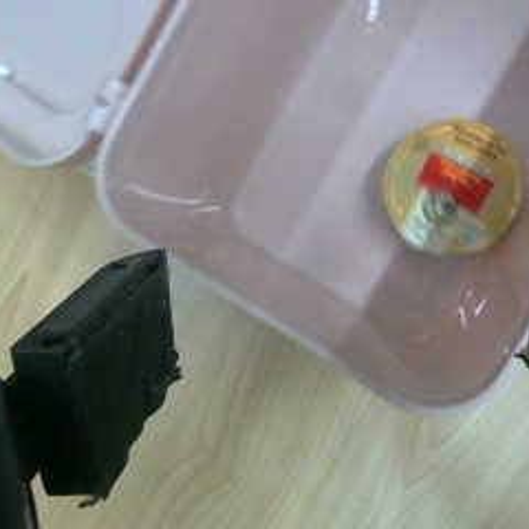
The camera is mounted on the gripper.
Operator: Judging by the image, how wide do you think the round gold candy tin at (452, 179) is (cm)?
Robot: About 7.1cm
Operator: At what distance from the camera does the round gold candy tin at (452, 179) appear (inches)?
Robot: About 10.0in
